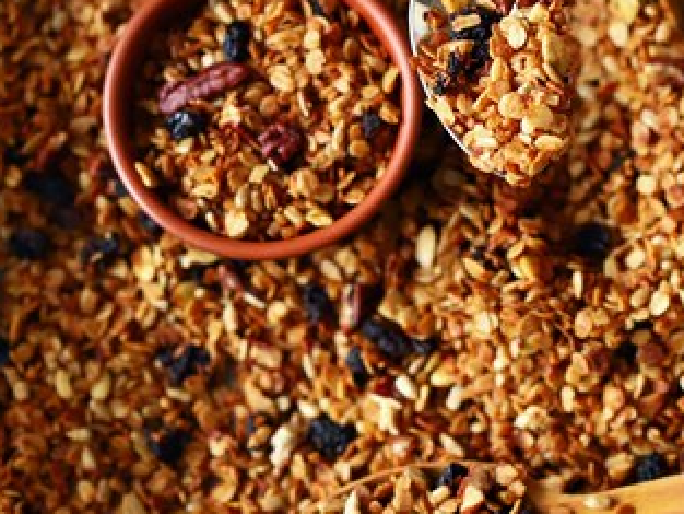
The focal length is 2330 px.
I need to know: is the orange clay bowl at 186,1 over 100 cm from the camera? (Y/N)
N

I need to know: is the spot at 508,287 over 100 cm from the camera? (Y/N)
N

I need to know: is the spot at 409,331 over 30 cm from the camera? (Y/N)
Y

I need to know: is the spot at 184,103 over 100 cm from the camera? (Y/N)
N

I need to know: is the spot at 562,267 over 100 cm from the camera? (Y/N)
N

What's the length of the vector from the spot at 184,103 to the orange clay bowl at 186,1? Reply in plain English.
The orange clay bowl at 186,1 lies at a distance from the spot at 184,103 of about 3.2 cm.

